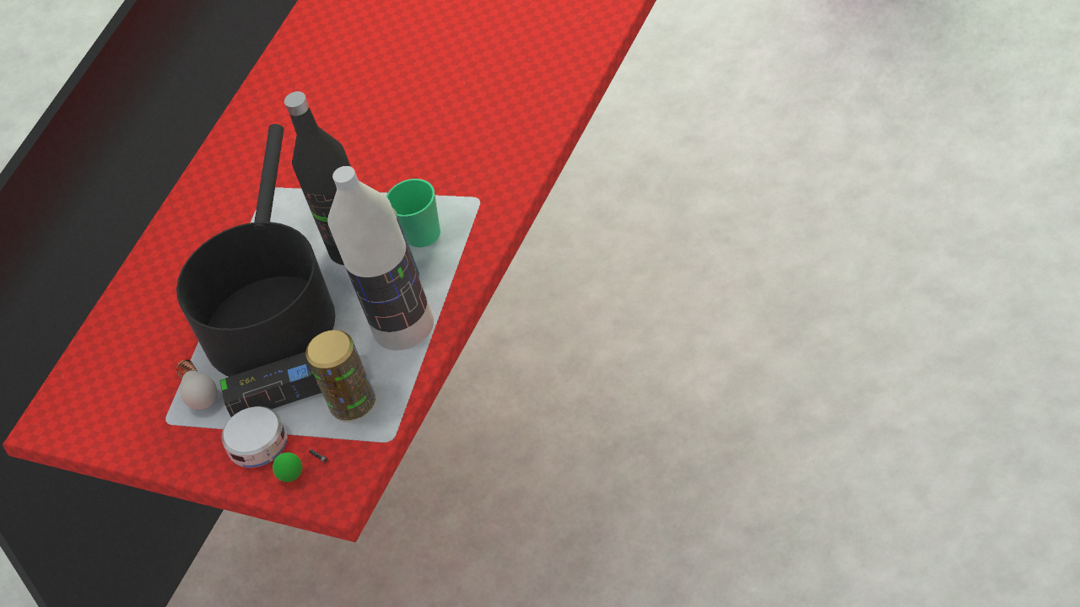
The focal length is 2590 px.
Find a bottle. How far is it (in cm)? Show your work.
Location: (379, 263)
Edges: (346, 268), (405, 245)
Size in pixels = √((405 − 346)² + (268 − 245)²) = 63 px
Physical size ≈ 8.6 cm
Distance from the camera = focal length × physical size / size in pixels = 2590 × 8.6 / 63 = 353.6 cm
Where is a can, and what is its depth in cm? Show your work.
Location: (340, 375)
Edges: (323, 333), (358, 417)
Size in pixels = √((358 − 323)² + (417 − 333)²) = 91 px
Physical size ≈ 13.0 cm
Distance from the camera = focal length × physical size / size in pixels = 2590 × 13.0 / 91 = 370.0 cm
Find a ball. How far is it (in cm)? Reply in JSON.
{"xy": [287, 467], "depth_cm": 345.8}
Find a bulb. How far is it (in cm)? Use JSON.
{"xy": [196, 386], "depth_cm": 357.1}
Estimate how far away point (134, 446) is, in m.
3.59
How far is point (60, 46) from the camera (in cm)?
533.5
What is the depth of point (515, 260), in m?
4.66
